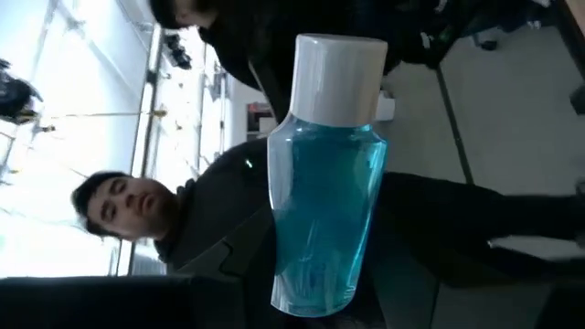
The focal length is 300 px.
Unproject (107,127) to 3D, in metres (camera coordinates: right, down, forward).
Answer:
(-1.888, -0.390, 2.998)

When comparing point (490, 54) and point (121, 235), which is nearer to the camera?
point (121, 235)

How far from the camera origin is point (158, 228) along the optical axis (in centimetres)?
63.8

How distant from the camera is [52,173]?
95.98 inches

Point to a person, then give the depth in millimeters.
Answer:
[119,215], 631 millimeters

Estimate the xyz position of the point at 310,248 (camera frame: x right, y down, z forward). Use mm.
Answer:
(5, 24, 87)

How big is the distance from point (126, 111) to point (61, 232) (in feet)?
4.794

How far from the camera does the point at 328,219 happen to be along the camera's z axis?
0.083 m

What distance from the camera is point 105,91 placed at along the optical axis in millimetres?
3068

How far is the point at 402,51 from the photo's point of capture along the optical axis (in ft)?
2.106

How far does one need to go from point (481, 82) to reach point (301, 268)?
6.543 feet

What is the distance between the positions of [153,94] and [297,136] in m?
2.995

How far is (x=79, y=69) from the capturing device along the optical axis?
2791 millimetres

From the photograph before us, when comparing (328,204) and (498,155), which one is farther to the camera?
(498,155)

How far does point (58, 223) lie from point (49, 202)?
0.619 feet

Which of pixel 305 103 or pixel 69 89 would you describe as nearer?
pixel 305 103

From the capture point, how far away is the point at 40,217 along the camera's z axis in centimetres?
231.1

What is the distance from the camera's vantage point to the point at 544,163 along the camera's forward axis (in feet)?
4.300
